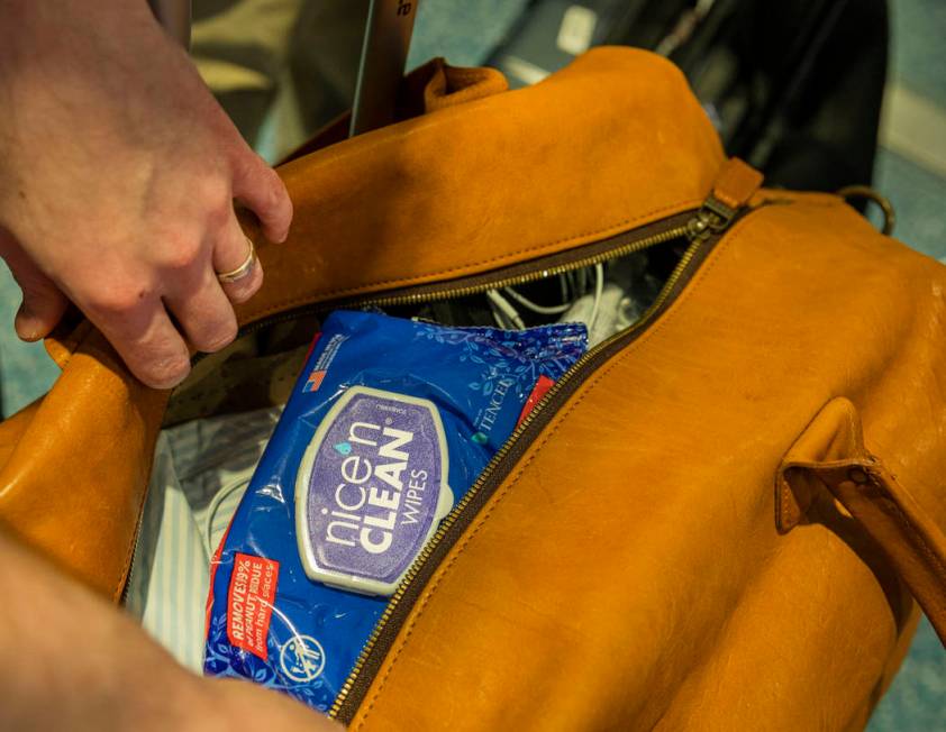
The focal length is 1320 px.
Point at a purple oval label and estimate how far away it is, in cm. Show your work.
Pixel: (372, 490)
Endpoints: (345, 586), (397, 395)
Apparent size = √((397 − 345)² + (586 − 395)²) = 198 px
Real size ≈ 8.4 cm
Depth = focal length × real size ÷ apparent size = 1320 × 8.4 ÷ 198 = 56.0 cm
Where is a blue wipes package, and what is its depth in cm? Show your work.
Pixel: (363, 486)
Endpoints: (225, 675), (481, 328)
Apparent size = √((481 − 225)² + (675 − 328)²) = 431 px
Real size ≈ 18.3 cm
Depth = focal length × real size ÷ apparent size = 1320 × 18.3 ÷ 431 = 56.0 cm
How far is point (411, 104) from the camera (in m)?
0.663
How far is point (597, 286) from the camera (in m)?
0.662
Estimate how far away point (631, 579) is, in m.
0.512
